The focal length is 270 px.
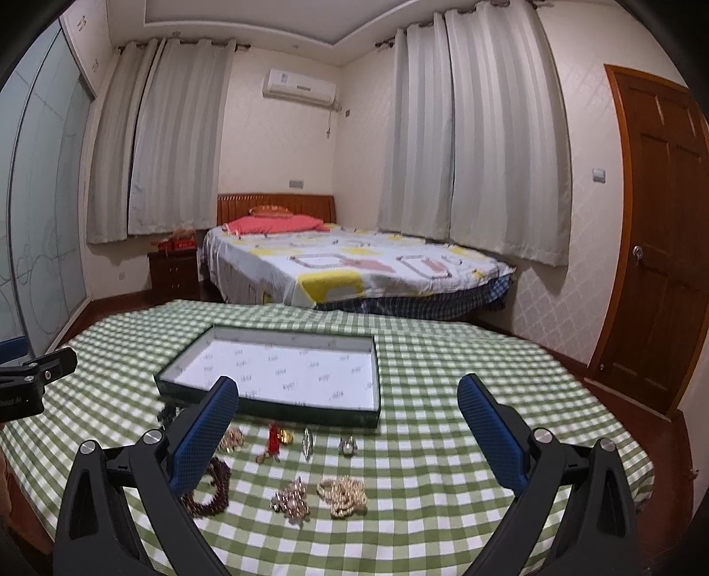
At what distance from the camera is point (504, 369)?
17.84 inches

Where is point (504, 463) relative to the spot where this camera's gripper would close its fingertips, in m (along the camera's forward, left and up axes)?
(-0.063, -0.051, -0.016)

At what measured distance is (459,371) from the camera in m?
0.454

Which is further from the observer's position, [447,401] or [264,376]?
[264,376]

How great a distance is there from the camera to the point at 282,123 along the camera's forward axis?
2.464 metres

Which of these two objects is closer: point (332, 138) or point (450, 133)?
point (450, 133)

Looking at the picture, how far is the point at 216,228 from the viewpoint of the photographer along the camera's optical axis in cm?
228.6

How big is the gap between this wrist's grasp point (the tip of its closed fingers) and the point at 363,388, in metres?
0.290

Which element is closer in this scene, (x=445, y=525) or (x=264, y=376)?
(x=445, y=525)

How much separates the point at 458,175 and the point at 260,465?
2.024 m

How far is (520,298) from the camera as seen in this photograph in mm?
1516

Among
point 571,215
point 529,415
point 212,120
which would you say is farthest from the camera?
point 212,120

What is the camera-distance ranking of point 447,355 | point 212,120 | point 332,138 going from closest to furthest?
1. point 447,355
2. point 212,120
3. point 332,138

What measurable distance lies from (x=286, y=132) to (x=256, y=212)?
3.536 ft

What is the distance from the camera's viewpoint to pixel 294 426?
0.320m

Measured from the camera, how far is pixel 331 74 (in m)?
2.441

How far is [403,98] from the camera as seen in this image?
1856 millimetres

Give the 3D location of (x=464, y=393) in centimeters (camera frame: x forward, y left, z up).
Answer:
(10.6, -5.2, -3.9)

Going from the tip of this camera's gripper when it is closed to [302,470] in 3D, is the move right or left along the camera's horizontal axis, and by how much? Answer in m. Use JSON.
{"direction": "left", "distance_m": 0.047}

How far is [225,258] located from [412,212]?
1.451m

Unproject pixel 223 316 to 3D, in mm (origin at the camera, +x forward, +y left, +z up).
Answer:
(637, 307, -32)

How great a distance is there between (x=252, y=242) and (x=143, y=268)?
143.7cm

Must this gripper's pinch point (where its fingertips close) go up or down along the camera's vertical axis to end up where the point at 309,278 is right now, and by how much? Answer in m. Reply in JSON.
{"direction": "up", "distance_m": 0.110}

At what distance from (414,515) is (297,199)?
300.9 cm

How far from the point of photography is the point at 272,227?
2228mm

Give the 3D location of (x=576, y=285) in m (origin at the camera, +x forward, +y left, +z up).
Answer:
(1.172, -1.364, 0.111)

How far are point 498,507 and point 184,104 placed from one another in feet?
10.152
